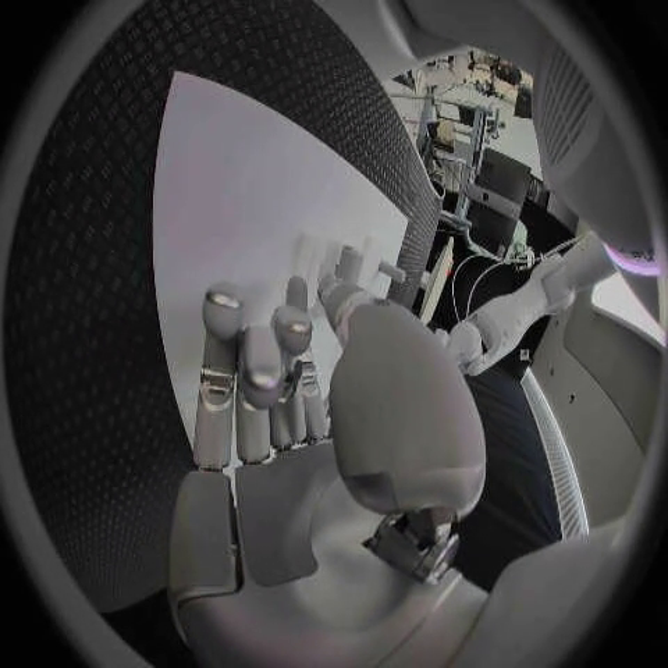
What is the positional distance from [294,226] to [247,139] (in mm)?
66

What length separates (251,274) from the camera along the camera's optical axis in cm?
13.0

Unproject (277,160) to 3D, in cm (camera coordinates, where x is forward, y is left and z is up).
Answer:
(10.6, 3.6, 9.6)

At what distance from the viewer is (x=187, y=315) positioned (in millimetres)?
100

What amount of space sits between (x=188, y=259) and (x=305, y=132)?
111 mm

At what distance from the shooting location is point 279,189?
0.118 meters

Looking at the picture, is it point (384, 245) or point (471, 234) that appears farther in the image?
point (471, 234)

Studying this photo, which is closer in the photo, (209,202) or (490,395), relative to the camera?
(209,202)

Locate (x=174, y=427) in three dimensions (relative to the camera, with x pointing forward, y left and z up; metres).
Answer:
(0.120, 0.132, -0.065)

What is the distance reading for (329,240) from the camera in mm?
180

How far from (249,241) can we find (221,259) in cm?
2.2

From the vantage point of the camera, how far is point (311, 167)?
0.129 metres

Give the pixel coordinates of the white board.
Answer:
[237,209]

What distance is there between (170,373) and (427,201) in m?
0.563

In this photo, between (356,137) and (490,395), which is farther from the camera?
(490,395)

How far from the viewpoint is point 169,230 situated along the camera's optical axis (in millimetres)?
73

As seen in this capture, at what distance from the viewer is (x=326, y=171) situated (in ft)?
0.465

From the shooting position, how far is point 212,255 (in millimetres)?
100
